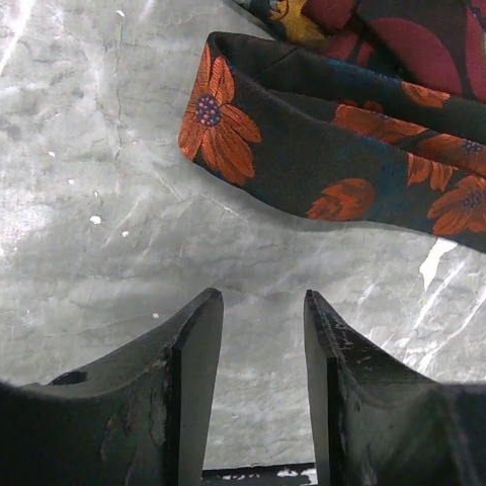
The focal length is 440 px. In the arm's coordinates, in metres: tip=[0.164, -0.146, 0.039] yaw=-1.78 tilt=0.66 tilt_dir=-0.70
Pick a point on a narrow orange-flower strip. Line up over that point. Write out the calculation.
Narrow orange-flower strip: pixel (219, 131)
Spot straight below the gripper: (237, 265)
Gap right in the image ≈ -0.012 m
Gap up in the image ≈ 0.055 m
Image right, in the arm's axes = (cos(yaw), sin(yaw)) = (cos(-1.78), sin(-1.78)) = (-0.208, -0.978)
Image up, in the arm's axes = (-sin(yaw), cos(yaw)) = (0.978, -0.208)
Move = gap right * image right + gap up * image up = -0.012 * (-0.208, -0.978) + 0.055 * (0.978, -0.208) = (0.056, 0.000) m
Target = tip + move = (0.164, -0.146) + (0.056, 0.000) = (0.220, -0.146) m
Distance to move = sqrt(0.056^2 + 0.000^2) = 0.056 m
Lined up before moving (within 0.02 m)? 0.056 >= 0.02, so no
